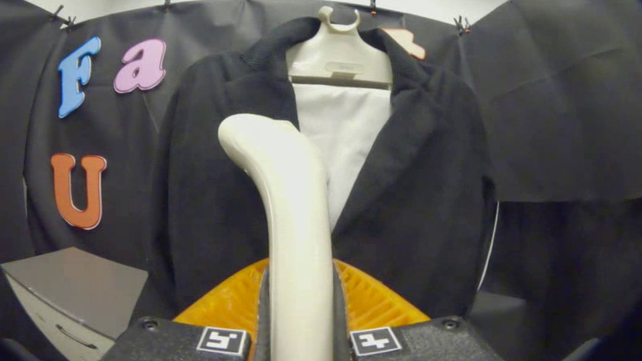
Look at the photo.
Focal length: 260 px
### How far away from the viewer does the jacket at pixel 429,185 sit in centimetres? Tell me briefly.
The jacket at pixel 429,185 sits 26.2 cm from the camera.

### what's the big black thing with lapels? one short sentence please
it's a suit jacket on a hanger.

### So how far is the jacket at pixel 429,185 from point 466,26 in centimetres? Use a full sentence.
In the real scene, the jacket at pixel 429,185 and point 466,26 are separated by 96.0 cm, point to point.

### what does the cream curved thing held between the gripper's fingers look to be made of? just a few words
smooth hard plastic

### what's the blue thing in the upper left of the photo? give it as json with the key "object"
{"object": "letter f"}

